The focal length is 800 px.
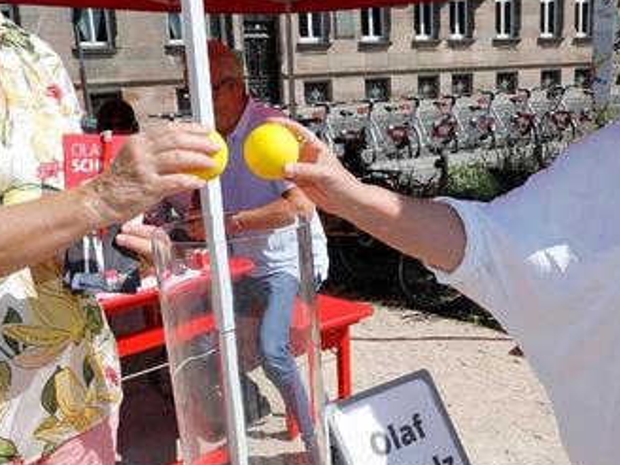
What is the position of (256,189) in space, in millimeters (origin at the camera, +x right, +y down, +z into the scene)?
(-225, -178, 3435)

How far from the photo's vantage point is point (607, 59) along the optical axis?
8177 millimetres

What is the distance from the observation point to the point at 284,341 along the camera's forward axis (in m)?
1.68

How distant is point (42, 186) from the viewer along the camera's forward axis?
144cm

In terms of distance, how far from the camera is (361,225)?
4.85 feet

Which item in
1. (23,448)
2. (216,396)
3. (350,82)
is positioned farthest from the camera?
(350,82)

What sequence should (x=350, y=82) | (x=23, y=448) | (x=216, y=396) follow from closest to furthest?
(x=23, y=448), (x=216, y=396), (x=350, y=82)

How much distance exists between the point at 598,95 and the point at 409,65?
1809cm

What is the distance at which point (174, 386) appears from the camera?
1.63m

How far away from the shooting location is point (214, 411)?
1641 millimetres

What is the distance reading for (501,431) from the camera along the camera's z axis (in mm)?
4024

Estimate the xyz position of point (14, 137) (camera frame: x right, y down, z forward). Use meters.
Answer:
(-0.51, -0.16, 1.42)

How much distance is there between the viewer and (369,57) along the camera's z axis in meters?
24.9

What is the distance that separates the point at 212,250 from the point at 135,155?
35 centimetres

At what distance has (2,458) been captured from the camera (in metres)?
1.35

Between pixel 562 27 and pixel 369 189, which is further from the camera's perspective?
pixel 562 27

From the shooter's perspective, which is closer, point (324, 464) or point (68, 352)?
point (68, 352)

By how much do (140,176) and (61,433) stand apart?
55cm

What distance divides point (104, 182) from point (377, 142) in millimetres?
14004

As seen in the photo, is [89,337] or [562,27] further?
[562,27]

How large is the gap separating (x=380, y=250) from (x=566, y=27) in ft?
78.9

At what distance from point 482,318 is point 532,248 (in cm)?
464

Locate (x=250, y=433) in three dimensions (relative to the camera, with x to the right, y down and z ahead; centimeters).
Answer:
(-14, 47, 185)
